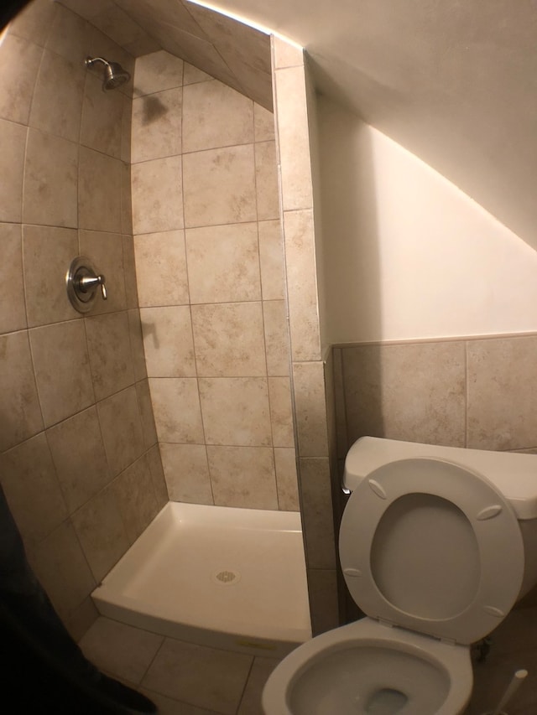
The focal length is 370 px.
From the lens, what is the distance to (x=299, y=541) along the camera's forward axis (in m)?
1.55

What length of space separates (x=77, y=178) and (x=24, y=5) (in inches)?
43.4

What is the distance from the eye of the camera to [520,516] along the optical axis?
75 cm

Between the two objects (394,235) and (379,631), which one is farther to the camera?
(394,235)

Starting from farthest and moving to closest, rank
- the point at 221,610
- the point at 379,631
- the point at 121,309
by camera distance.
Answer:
the point at 121,309 → the point at 221,610 → the point at 379,631

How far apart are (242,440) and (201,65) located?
145cm

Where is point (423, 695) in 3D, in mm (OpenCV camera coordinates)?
(325, 710, 777)

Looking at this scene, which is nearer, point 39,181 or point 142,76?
point 39,181

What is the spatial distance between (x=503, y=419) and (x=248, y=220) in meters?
1.10

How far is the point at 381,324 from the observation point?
3.49 ft

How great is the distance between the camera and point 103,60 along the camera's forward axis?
119 centimetres

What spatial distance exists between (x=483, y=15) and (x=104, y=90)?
1359mm

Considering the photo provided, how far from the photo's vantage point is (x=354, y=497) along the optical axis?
2.81ft

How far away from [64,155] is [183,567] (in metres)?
1.55

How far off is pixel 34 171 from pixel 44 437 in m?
0.80

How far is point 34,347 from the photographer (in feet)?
3.60

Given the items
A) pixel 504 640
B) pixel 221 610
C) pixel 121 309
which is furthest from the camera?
pixel 121 309

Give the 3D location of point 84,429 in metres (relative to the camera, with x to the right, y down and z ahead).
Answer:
(-0.63, 0.25, 1.26)

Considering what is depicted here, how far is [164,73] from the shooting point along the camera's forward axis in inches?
56.2

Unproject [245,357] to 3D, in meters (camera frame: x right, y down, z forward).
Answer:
(-0.10, 0.00, 1.55)

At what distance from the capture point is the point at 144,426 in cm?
160

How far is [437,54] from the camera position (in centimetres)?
54

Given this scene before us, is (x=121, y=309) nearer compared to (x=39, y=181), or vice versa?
(x=39, y=181)
